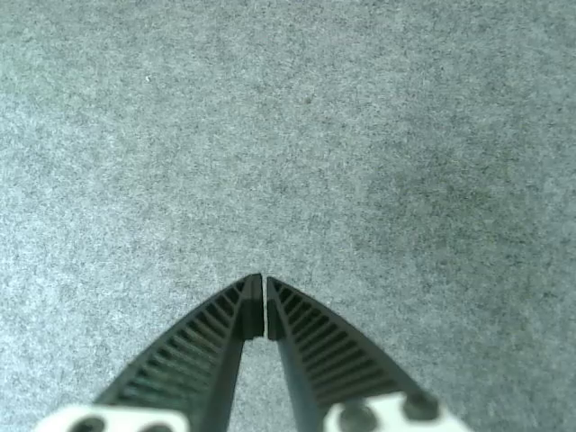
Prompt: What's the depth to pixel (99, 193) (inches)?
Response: about 11.3 in

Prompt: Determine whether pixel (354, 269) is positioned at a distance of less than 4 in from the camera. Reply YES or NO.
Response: NO

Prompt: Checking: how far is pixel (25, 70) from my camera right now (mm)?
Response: about 308 mm

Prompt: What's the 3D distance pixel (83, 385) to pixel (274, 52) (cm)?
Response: about 26.1 cm

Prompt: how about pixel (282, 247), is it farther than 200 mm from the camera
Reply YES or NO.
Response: YES

